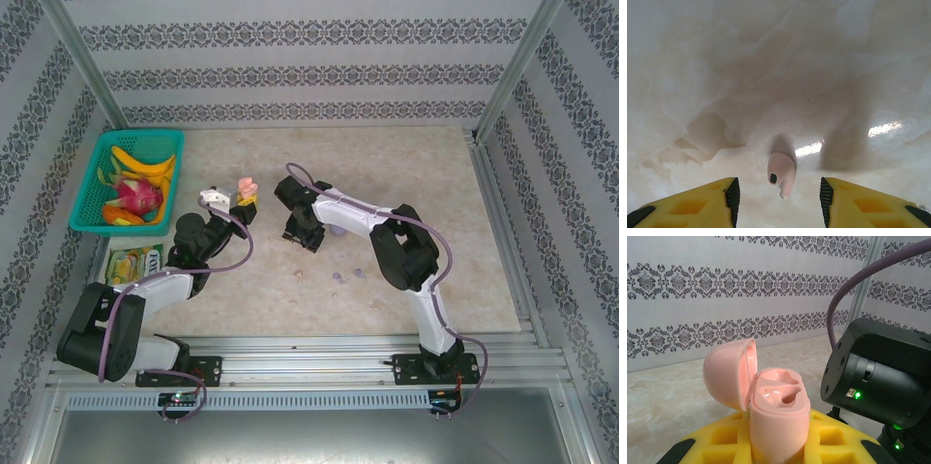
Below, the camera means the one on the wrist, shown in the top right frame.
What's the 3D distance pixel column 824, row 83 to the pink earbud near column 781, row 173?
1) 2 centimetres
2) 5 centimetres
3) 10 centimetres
2)
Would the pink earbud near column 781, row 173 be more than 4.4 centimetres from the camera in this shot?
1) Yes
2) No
1)
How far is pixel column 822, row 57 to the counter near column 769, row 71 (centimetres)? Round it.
2 centimetres
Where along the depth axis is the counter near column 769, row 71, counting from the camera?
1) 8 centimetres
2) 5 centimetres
1)
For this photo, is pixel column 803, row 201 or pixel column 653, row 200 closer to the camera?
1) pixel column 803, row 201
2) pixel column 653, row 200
1)
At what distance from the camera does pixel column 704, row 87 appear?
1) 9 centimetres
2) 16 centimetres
1)
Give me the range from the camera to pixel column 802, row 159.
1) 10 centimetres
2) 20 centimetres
1)
